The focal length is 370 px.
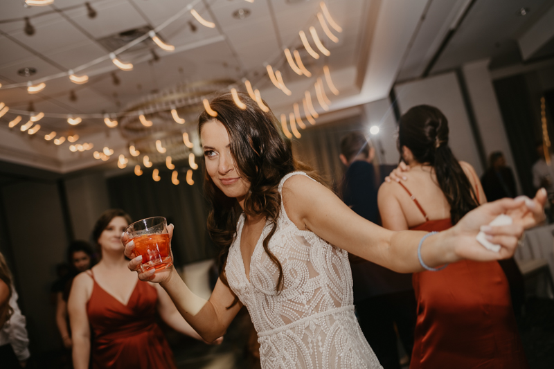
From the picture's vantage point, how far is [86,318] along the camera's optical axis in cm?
230

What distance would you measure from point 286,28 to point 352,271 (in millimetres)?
3045

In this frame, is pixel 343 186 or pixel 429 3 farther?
pixel 429 3

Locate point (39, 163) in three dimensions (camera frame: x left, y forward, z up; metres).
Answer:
(3.72, 5.79, 0.33)

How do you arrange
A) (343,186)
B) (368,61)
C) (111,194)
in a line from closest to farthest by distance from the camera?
(343,186) < (368,61) < (111,194)

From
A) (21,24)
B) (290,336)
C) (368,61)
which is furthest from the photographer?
(368,61)

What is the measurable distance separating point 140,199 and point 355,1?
5831mm

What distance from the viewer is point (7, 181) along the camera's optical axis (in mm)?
5938

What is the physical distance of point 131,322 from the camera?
2381 mm

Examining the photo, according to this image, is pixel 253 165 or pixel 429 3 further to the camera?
pixel 429 3

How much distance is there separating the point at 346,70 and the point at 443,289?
186 inches

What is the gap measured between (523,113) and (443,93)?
25.1 inches

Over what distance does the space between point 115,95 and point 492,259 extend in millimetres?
5293

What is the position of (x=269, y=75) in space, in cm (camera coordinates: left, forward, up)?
(10, 492, 146)

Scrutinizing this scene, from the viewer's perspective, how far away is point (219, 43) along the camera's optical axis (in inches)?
164

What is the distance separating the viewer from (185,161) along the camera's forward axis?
668 cm

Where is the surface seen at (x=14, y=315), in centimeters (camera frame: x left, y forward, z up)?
(168, 236, -84)

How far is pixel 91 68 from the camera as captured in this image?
416 centimetres

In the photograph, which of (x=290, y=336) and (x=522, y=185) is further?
(x=522, y=185)

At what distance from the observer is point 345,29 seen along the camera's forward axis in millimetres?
4434

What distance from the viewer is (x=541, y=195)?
2.20ft

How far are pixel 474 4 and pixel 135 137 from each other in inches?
151

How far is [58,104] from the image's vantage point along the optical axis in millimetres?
4992
